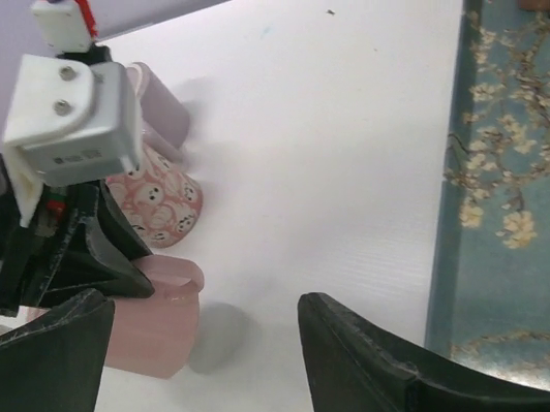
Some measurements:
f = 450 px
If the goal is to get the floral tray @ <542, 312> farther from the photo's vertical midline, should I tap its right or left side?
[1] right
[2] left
[2] left
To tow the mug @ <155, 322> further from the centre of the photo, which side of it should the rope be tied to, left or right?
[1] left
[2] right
[1] left
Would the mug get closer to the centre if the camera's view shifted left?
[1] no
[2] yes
[2] yes
